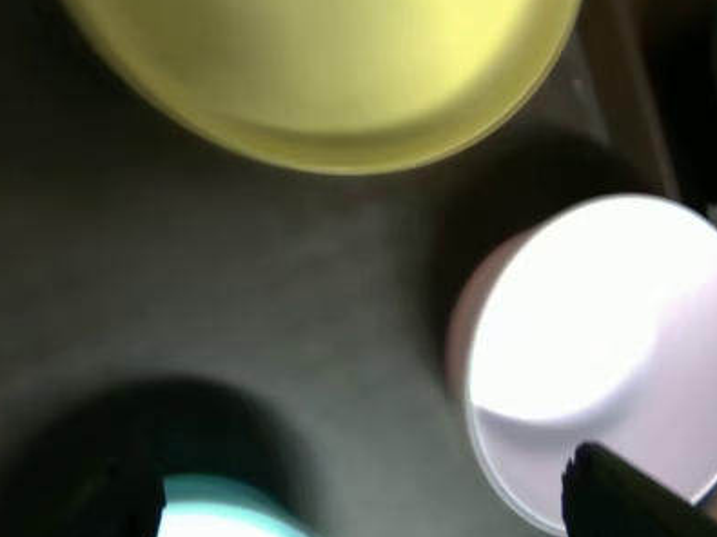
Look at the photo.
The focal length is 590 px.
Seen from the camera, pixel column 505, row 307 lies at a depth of 23.6 cm.
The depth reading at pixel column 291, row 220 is 21.5 cm.
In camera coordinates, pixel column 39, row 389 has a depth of 19.9 cm.
